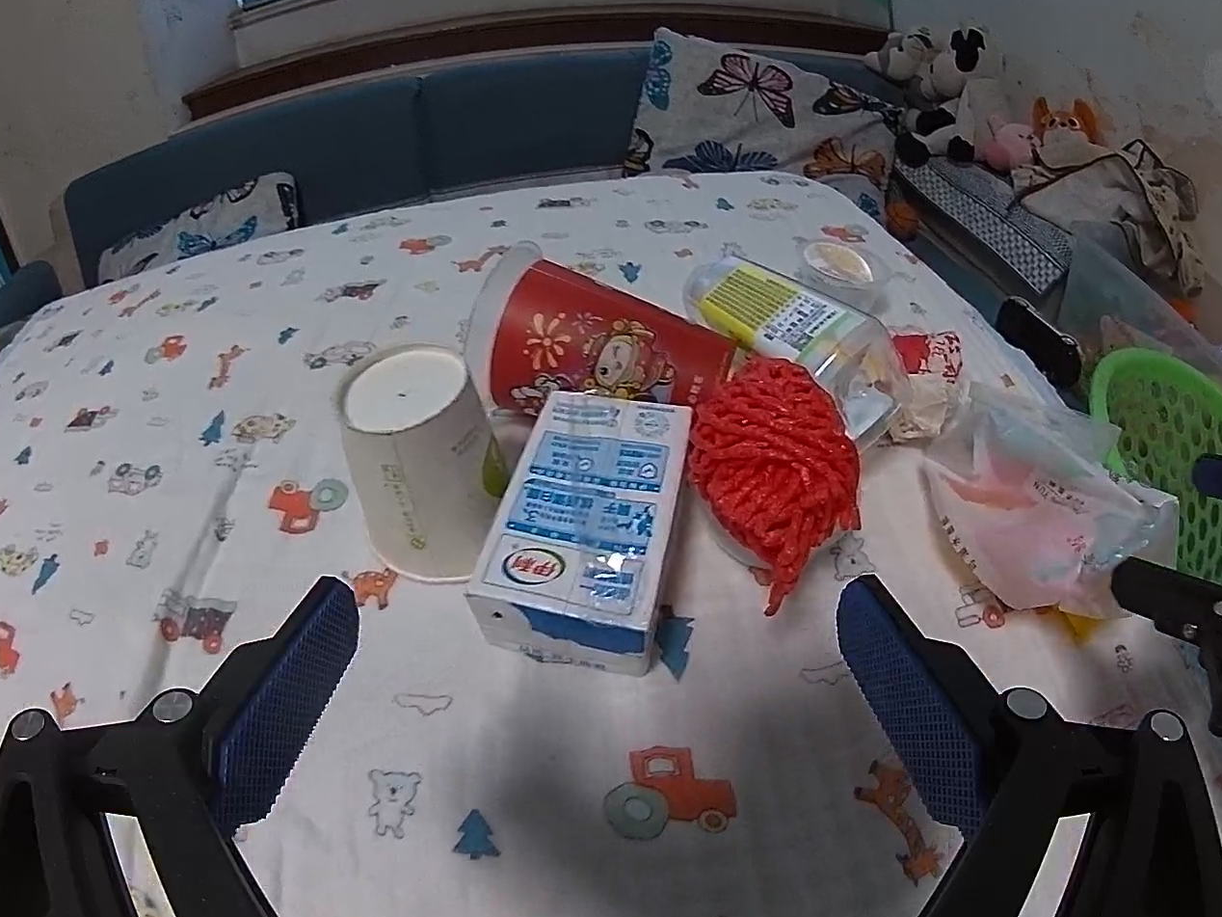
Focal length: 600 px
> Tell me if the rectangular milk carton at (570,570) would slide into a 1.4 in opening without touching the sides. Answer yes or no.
no
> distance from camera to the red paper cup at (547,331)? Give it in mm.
258 mm from the camera.
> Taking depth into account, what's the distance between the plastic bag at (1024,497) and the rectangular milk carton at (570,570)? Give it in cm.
I'd say 19.0 cm.
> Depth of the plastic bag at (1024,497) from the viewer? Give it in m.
Roughly 0.200 m.
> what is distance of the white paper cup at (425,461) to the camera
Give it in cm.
20.0 cm, roughly.
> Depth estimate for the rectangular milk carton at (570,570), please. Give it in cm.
19.6 cm.
